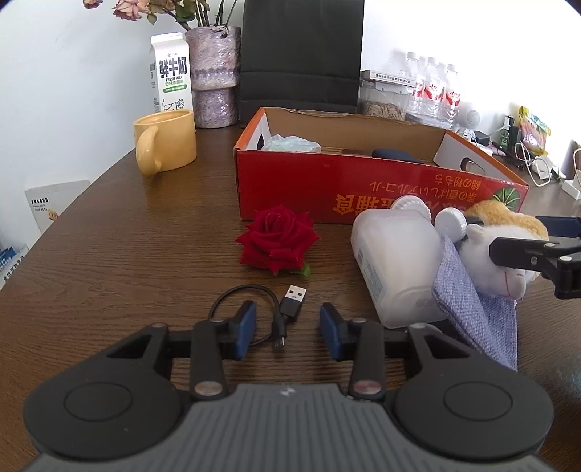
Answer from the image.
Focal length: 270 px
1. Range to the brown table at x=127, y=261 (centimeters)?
21
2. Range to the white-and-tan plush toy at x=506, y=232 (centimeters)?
14
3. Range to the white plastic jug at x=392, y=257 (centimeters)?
16
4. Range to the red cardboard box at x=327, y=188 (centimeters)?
23
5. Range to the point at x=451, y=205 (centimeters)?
24
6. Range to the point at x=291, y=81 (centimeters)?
50
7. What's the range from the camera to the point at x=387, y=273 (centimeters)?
16
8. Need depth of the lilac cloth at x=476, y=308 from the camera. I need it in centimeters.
12
